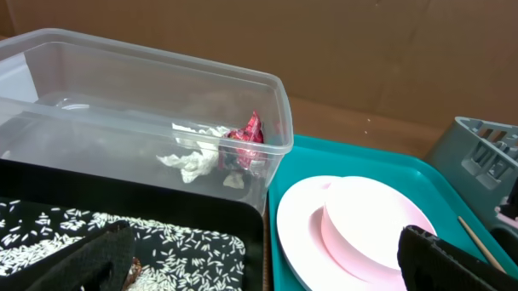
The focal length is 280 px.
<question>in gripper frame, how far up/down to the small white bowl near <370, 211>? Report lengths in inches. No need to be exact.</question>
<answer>Shift 5 in down.</answer>
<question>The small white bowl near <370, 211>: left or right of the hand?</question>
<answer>Looks like right.</answer>
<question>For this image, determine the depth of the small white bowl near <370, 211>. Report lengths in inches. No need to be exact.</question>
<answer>It's about 12 in away.</answer>
